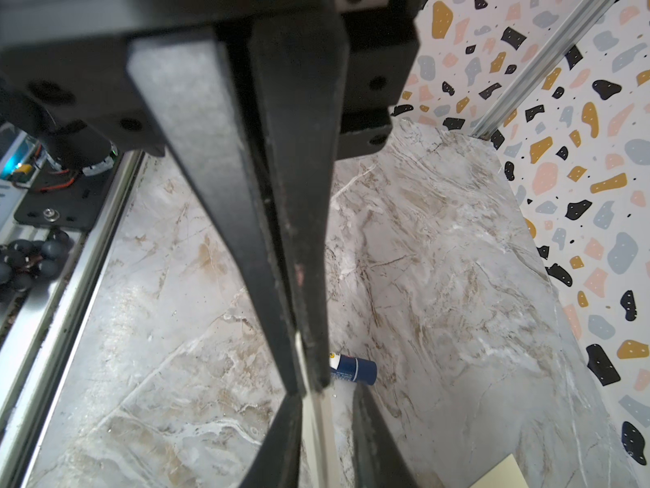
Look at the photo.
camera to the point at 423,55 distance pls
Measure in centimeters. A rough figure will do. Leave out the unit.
57
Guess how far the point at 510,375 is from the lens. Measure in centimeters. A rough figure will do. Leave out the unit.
40
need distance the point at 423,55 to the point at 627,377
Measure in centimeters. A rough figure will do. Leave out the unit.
64
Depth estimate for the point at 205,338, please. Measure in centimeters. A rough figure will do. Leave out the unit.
31
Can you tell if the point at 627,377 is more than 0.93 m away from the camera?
No
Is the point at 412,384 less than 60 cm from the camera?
Yes
